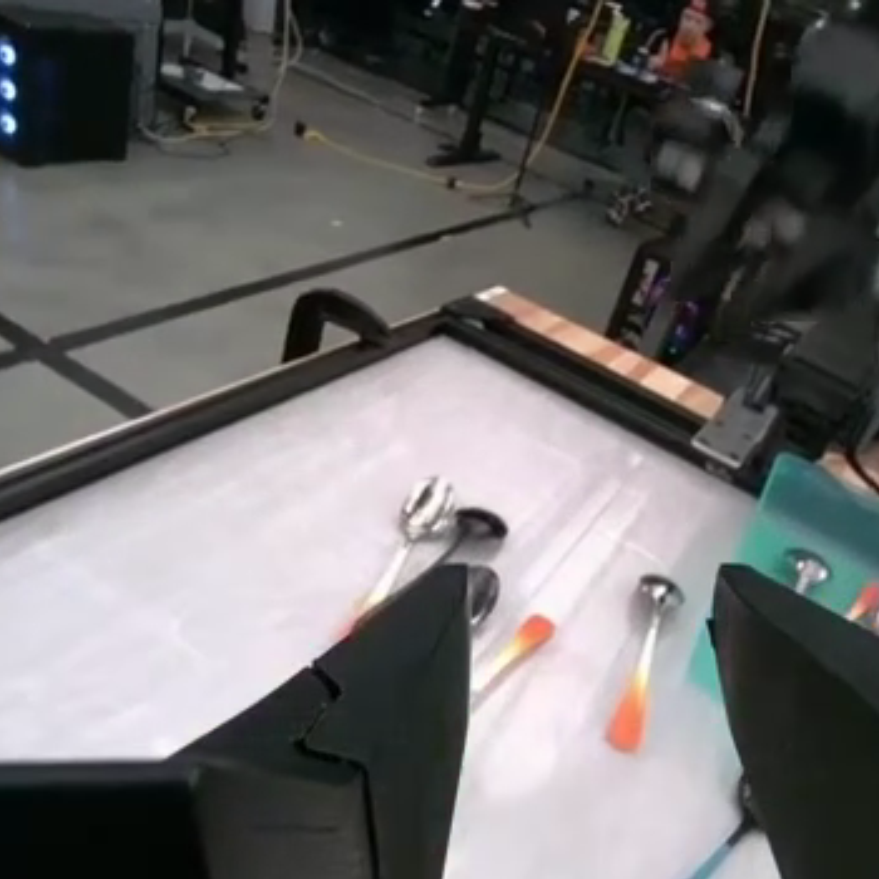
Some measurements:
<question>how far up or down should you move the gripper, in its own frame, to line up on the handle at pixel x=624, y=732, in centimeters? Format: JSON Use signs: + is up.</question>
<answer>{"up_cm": -24.8}</answer>
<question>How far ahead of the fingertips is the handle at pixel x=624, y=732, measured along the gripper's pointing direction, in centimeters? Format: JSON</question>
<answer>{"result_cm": 28.5}</answer>
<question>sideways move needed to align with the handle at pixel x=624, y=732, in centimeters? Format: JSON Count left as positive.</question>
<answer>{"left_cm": -4.9}</answer>
